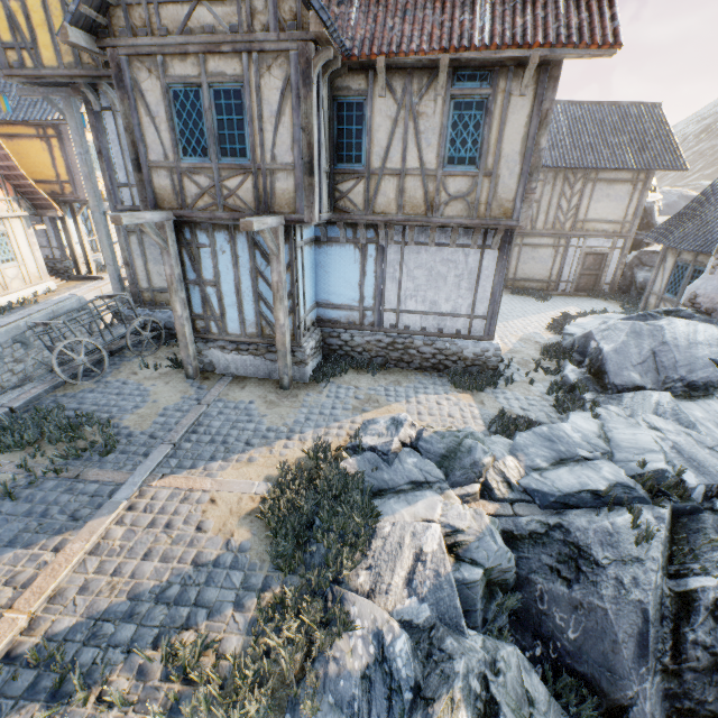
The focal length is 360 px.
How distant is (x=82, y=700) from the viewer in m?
3.54

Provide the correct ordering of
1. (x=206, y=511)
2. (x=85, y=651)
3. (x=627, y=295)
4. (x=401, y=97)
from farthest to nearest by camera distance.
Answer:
1. (x=627, y=295)
2. (x=401, y=97)
3. (x=206, y=511)
4. (x=85, y=651)

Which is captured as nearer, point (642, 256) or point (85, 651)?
point (85, 651)

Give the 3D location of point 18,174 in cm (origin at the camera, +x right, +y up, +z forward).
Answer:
(-1368, 741, 1442)

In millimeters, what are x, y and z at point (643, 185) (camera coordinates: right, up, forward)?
(13034, 7944, 16453)

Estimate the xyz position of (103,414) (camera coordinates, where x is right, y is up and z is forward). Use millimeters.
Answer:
(-5654, -1230, 7953)

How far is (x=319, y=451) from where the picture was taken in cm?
675

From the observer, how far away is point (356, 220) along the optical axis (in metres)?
8.68

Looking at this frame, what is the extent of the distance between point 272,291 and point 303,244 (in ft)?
4.43

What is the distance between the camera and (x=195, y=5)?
21.1 feet

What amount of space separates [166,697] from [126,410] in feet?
19.9

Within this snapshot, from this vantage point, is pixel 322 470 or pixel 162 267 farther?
pixel 162 267

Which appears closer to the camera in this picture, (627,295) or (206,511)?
(206,511)

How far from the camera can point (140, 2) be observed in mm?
6539

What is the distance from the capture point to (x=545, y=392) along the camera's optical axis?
9.37 m

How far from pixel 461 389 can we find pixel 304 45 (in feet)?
26.0

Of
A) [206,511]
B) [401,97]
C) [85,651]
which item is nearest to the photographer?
[85,651]

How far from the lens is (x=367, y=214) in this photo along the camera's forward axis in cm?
843

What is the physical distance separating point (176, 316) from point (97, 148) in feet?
18.9

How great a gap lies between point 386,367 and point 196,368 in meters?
5.14

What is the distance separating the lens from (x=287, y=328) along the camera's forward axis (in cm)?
855

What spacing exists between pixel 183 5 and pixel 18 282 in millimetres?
14760

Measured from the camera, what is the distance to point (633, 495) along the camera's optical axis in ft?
19.4
